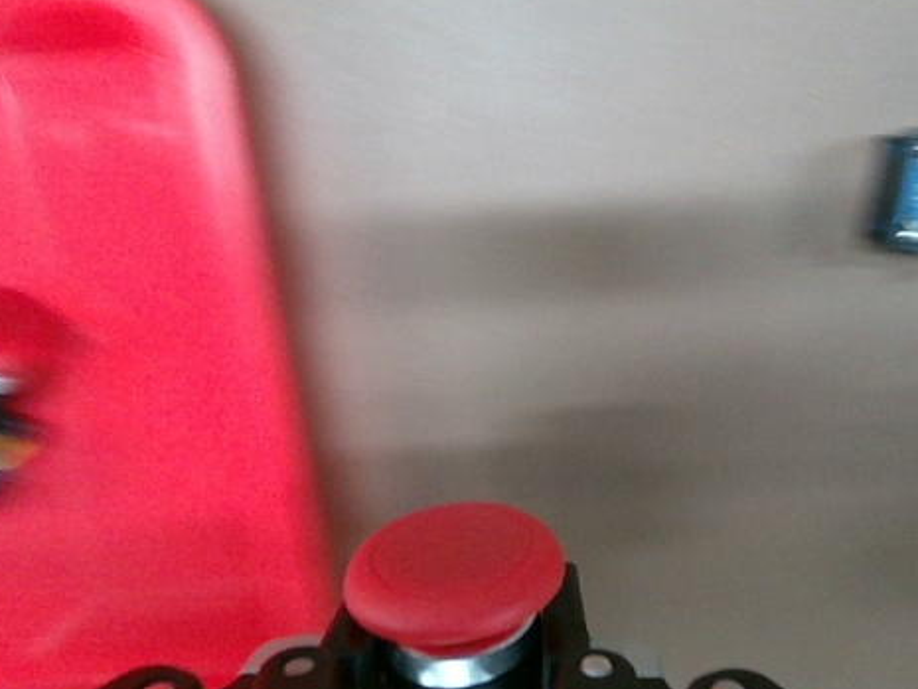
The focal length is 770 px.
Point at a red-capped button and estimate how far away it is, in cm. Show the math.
Position in the image: (449, 579)
Edge pixels: (346, 580), (561, 580)
Size in pixels = 561 - 346 = 215 px
Actual size ~ 3.8 cm
Depth = focal length * actual size / size in pixels = 770 * 3.8 / 215 = 13.6 cm
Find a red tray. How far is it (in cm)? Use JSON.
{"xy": [62, 149], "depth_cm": 23.9}
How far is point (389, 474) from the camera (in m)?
0.26
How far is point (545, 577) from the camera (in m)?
0.14
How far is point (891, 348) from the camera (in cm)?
25.0
